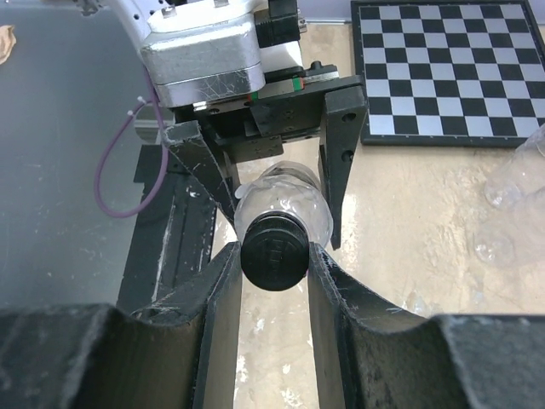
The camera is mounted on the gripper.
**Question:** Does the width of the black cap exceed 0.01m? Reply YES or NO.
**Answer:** YES

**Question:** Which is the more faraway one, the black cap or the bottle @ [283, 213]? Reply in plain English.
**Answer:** Looks like the bottle.

